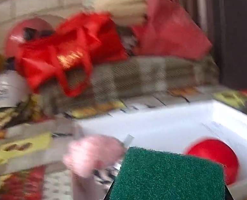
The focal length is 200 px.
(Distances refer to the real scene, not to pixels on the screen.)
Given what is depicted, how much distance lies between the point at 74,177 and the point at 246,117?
306 mm

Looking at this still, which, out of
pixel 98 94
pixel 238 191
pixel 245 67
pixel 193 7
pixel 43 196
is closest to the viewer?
pixel 238 191

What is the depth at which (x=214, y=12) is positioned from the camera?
78.8cm

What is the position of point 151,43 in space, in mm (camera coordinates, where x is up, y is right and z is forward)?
(225, 102, 753)

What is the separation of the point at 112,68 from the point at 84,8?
1.562 ft

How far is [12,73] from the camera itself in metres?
0.74

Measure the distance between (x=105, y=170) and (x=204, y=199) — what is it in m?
0.15

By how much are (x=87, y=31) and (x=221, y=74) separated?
59.0 cm

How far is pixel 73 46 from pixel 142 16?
1.088 feet

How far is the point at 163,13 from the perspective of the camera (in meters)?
0.72

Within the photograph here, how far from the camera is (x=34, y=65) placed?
648mm

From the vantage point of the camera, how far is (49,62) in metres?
0.65

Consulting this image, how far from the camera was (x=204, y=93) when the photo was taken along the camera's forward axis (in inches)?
23.97

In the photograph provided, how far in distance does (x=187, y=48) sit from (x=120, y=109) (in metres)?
0.38

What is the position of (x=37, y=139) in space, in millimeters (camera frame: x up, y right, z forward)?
(-85, -217, 447)

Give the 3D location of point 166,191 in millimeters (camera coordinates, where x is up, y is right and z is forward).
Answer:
(-45, 21, 89)

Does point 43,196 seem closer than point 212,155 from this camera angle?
No

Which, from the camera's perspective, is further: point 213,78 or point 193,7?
point 193,7

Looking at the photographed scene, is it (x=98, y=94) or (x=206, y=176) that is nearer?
(x=206, y=176)

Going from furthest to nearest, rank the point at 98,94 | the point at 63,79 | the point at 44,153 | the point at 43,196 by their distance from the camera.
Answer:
the point at 98,94, the point at 63,79, the point at 44,153, the point at 43,196

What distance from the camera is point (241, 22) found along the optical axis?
0.75 metres

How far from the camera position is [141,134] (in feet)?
1.22

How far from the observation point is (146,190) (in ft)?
0.30
